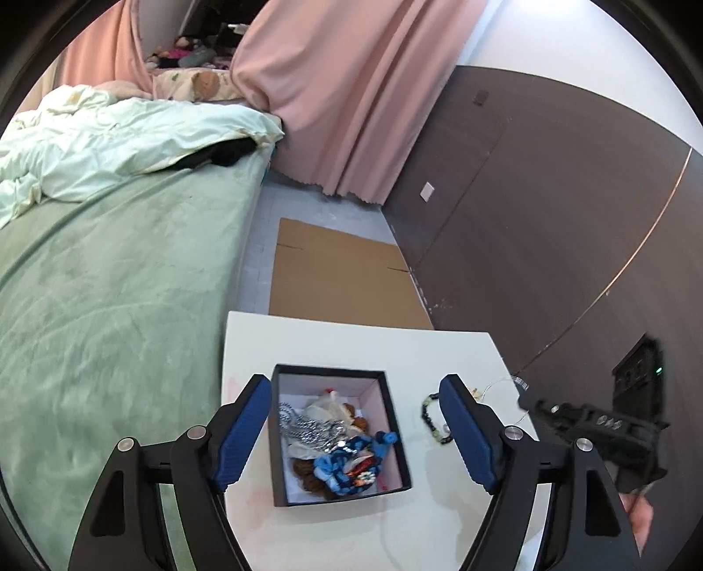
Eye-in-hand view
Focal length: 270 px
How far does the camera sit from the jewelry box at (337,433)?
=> 22.0cm
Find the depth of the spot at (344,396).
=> 26.9cm
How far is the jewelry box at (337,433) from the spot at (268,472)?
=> 7.2cm
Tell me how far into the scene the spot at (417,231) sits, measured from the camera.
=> 134.5cm
